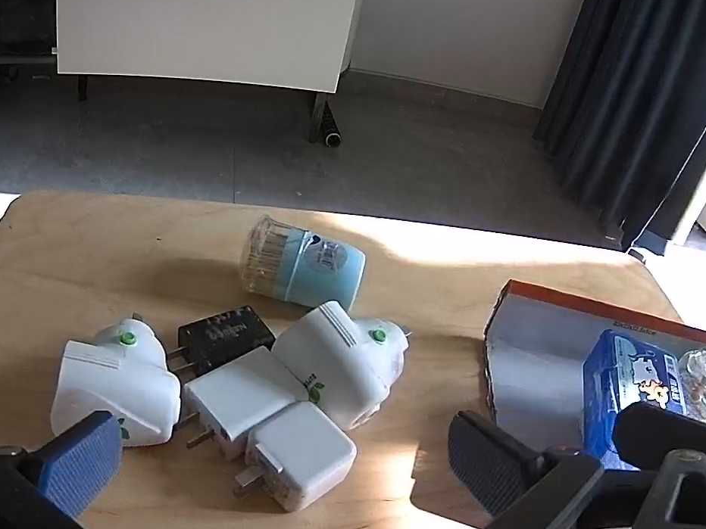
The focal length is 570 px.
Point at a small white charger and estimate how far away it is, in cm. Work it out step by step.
Location: (301, 465)
Endpoints: (256, 426), (327, 491)
Size in pixels = sqrt((327 - 256)^2 + (491 - 426)^2) = 96 px
True size ≈ 4.3 cm
Distance = focal length * true size / size in pixels = 570 * 4.3 / 96 = 25.5 cm
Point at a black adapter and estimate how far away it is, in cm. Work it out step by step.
Location: (226, 337)
Endpoints: (180, 355), (264, 322)
Size in pixels = sqrt((264 - 180)^2 + (355 - 322)^2) = 90 px
True size ≈ 4.8 cm
Distance = focal length * true size / size in pixels = 570 * 4.8 / 90 = 30.4 cm
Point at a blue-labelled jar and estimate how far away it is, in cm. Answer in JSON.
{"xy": [305, 269], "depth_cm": 32.3}
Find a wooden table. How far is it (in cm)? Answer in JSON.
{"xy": [139, 257], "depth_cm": 36.3}
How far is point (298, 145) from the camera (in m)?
1.277
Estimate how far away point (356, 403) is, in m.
0.263
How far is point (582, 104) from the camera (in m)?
1.267
